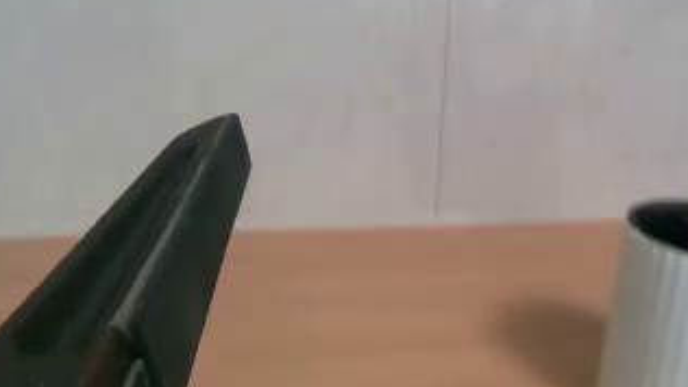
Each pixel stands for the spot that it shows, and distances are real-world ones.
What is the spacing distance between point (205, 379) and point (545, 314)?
386 mm

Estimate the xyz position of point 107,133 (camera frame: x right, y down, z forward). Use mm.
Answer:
(-308, -81, 998)

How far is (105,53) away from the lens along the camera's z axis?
0.960m

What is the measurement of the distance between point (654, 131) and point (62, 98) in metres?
0.874

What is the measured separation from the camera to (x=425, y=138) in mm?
1052

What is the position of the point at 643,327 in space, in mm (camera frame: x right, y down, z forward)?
(248, 112, 563)

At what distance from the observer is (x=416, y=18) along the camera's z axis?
0.988m

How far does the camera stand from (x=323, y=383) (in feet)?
2.289

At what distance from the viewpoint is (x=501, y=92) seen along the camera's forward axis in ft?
3.414

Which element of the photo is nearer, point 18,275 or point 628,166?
point 18,275

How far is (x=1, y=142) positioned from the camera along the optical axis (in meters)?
0.988

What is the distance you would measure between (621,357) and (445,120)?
52.9 centimetres

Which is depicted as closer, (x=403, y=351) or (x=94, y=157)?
(x=403, y=351)

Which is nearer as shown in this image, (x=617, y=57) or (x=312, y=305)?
(x=312, y=305)

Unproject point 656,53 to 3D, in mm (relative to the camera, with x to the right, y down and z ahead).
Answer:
(491, -222, 1050)

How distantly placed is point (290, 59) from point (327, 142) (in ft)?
0.425

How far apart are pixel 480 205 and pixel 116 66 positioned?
554mm

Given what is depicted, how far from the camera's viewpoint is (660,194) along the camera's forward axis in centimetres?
113.5

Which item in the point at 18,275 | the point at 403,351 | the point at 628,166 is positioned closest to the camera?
the point at 403,351

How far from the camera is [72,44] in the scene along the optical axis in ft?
3.124

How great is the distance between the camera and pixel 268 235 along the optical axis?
3.404ft

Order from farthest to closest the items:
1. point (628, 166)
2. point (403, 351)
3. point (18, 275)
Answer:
point (628, 166), point (18, 275), point (403, 351)

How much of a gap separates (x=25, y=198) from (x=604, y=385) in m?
0.782
